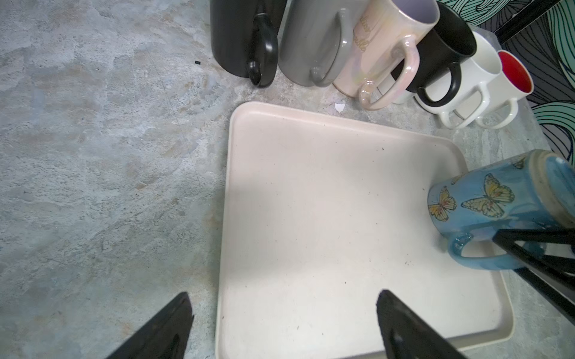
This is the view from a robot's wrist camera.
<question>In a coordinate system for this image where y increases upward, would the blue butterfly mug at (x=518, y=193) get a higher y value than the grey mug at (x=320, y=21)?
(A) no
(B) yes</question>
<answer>A</answer>
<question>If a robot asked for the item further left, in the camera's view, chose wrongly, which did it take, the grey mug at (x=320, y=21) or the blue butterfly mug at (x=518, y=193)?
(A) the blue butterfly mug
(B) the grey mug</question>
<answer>A</answer>
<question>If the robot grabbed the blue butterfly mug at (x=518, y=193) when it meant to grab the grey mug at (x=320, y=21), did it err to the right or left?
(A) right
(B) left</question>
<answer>A</answer>
